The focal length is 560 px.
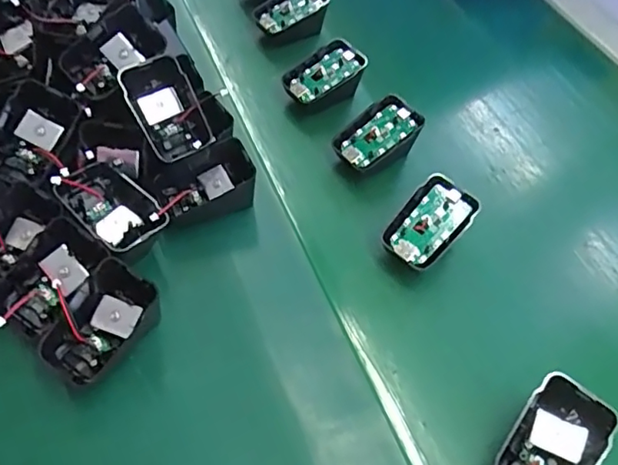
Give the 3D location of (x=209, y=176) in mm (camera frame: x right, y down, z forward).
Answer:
(-74, -41, 417)

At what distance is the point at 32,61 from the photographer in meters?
0.409

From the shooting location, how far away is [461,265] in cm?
46.4

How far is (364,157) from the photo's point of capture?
17.45 inches

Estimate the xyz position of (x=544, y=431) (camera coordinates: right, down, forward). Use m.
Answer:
(0.134, 0.113, 0.321)

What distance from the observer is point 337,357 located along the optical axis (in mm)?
356

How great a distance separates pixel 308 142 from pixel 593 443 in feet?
0.990

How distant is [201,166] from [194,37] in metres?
0.180

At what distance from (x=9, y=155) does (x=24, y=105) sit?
36mm

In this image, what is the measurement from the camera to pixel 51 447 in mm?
320

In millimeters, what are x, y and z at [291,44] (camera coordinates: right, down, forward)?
(-17, -189, 565)

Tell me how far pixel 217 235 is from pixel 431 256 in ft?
0.491

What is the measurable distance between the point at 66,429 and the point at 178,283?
0.348 feet

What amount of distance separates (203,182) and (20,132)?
129 millimetres

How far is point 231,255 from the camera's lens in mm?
390

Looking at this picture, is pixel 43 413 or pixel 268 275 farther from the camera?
pixel 268 275

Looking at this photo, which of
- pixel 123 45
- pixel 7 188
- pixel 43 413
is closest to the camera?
pixel 43 413

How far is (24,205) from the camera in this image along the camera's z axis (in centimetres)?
36.2

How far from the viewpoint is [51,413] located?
1.062ft

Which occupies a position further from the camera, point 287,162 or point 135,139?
point 287,162

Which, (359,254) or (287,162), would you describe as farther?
(287,162)

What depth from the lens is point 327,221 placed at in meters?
0.438

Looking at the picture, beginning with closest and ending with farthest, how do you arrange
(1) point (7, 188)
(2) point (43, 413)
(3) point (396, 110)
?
(2) point (43, 413)
(1) point (7, 188)
(3) point (396, 110)
